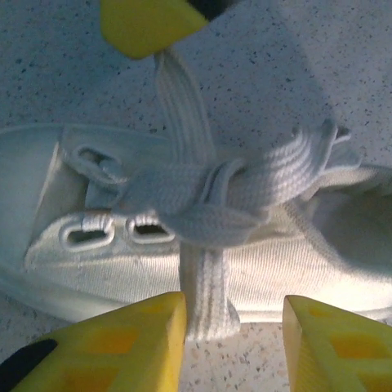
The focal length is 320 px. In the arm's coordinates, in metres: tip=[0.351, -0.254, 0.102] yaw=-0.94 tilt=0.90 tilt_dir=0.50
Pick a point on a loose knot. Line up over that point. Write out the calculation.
Loose knot: at (222, 192)
Spot straight below the gripper: (229, 314)
Gap right in the picture ≈ -0.004 m
Gap up in the picture ≈ 0.037 m
Picture right, in the arm's axes = (cos(yaw), sin(yaw)) = (cos(-0.94), sin(-0.94)) = (0.590, -0.808)
Picture up, in the arm's axes = (-sin(yaw), cos(yaw)) = (0.808, 0.590)
Move = gap right · picture right + gap up · picture up = -0.004 · (0.590, -0.808) + 0.037 · (0.808, 0.590) = (0.028, 0.025) m
Goal = tip + move = (0.351, -0.254) + (0.028, 0.025) = (0.379, -0.229) m
Length of the move = √(0.028² + 0.025²) = 0.038 m
Lined up before the move (within 0.02 m)? 0.038 ≥ 0.02, so no
